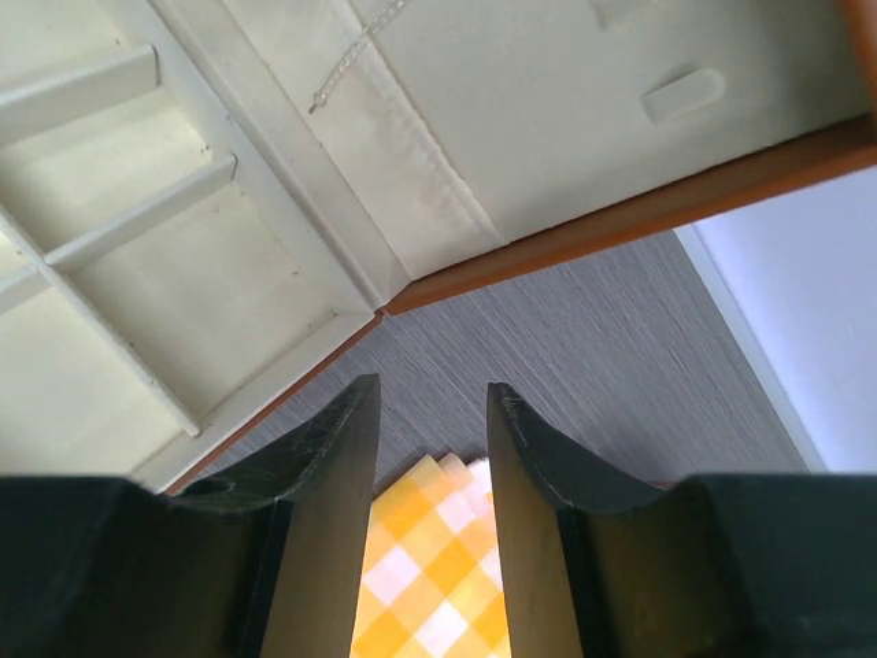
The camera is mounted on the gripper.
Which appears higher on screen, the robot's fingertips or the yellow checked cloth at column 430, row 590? the robot's fingertips
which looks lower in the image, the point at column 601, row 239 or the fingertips the fingertips
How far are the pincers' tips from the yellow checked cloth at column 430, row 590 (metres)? 0.193
